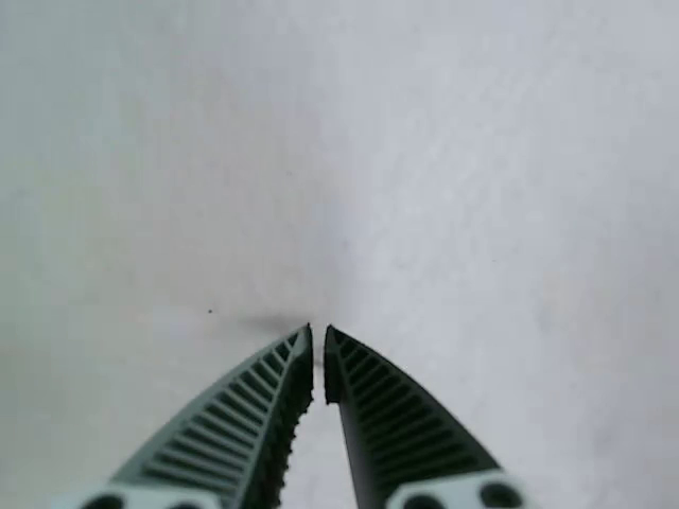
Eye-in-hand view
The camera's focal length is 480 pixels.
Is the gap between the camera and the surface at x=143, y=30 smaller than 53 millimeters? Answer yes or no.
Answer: No.
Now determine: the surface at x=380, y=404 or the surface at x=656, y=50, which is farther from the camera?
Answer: The surface at x=656, y=50.
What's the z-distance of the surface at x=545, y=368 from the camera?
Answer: 136 millimeters.
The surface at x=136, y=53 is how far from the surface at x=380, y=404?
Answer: 99 millimeters.
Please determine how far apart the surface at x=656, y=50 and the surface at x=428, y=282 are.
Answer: 85 millimeters.
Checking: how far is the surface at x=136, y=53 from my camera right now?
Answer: 116 millimeters.
